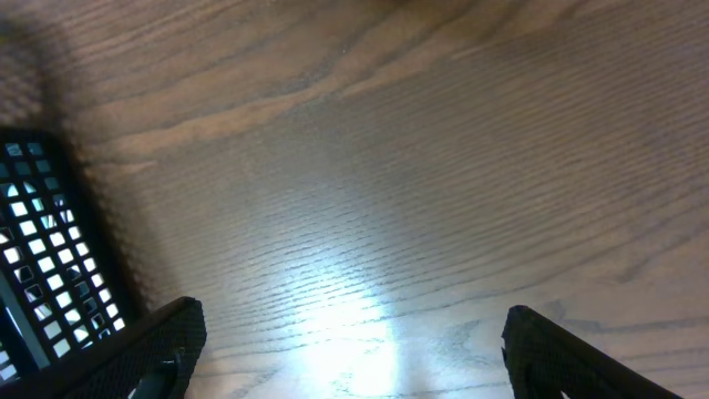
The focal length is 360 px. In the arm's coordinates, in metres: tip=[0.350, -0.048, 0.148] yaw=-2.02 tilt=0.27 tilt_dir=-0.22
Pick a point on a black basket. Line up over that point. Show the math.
Black basket: at (68, 299)
Where the gripper would land: (366, 209)
Error right in the image ≈ -0.187 m
Error up in the image ≈ -0.052 m
Image right, in the arm's axes = (cos(yaw), sin(yaw)) = (cos(-2.02), sin(-2.02)) = (-0.434, -0.901)
Image up, in the arm's axes = (-sin(yaw), cos(yaw)) = (0.901, -0.434)
Move = error right * image right + error up * image up = -0.187 * (-0.434, -0.901) + (-0.052) * (0.901, -0.434) = (0.034, 0.191) m
Target = tip + move = (0.350, -0.048) + (0.034, 0.191) = (0.384, 0.143) m
Distance to move = sqrt(0.034^2 + 0.191^2) = 0.194 m
Lined up already (within 0.02 m)? 0.194 >= 0.02, so no
